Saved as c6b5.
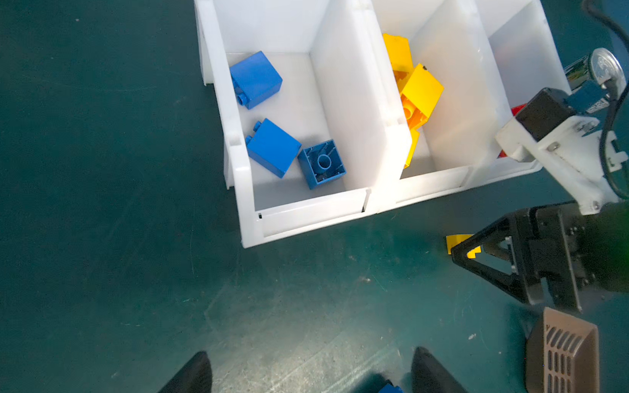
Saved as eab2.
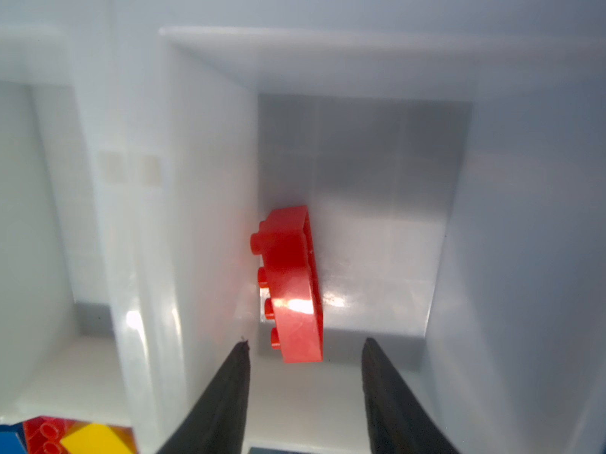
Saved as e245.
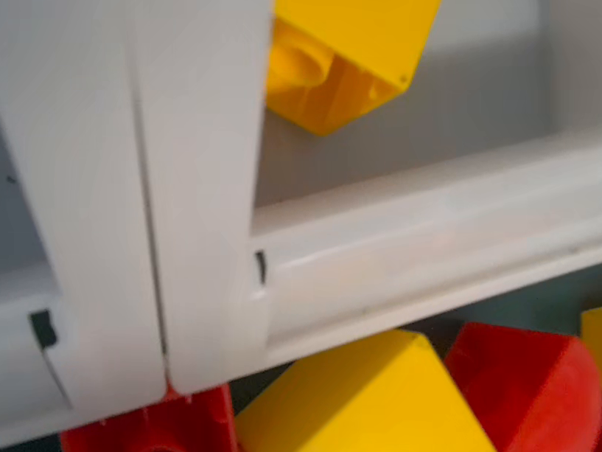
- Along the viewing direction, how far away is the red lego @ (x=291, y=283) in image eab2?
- 11cm
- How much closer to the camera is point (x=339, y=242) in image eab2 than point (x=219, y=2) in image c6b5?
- 6cm
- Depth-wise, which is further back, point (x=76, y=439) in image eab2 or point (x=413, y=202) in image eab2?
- point (x=76, y=439) in image eab2
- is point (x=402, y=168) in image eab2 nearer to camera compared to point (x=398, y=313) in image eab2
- yes
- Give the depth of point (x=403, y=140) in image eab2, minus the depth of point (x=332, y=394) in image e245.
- 3cm
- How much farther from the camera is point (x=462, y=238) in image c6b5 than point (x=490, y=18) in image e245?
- 14cm
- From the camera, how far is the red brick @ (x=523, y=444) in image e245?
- 11cm
